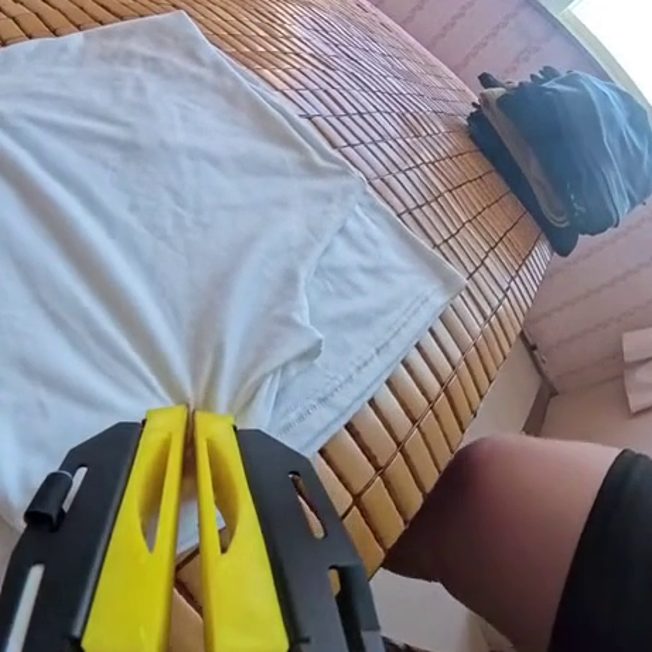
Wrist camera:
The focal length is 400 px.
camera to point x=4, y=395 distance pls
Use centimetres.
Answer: Around 11.9 cm.
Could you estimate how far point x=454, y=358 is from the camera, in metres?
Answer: It's roughly 0.308 m from the lens.
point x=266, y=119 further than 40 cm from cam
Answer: no
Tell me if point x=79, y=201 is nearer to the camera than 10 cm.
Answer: no
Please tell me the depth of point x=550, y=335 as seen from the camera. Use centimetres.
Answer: Estimated at 166.7 cm.
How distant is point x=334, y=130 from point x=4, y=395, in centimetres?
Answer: Looks like 35.8 cm.
